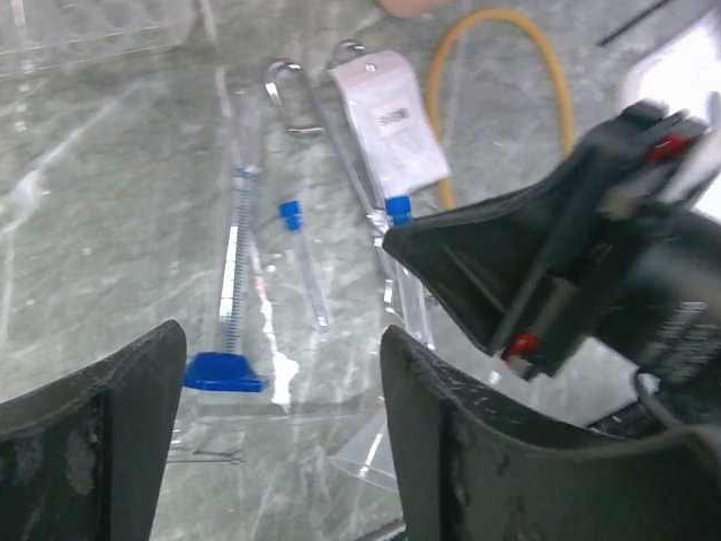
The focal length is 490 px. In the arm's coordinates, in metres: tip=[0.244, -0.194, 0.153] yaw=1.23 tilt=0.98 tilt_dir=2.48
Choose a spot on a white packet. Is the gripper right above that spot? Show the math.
White packet: at (377, 83)
Going straight down, the gripper lands at: (184, 307)
Error right in the picture: about 0.120 m
Error up in the picture: about 0.147 m
Picture right, in the arm's axes = (cos(yaw), sin(yaw)) = (cos(1.23), sin(1.23)) = (0.334, 0.942)
Picture up, in the arm's axes = (-sin(yaw), cos(yaw)) = (-0.942, 0.334)
Move = error right * picture right + error up * picture up = 0.120 * (0.334, 0.942) + 0.147 * (-0.942, 0.334) = (-0.098, 0.162) m
Target = tip + move = (0.244, -0.194) + (-0.098, 0.162) = (0.146, -0.032) m
Length of the move = sqrt((-0.098)^2 + 0.162^2) = 0.189 m
Lined up (within 0.02 m)? 0.189 >= 0.02, so no
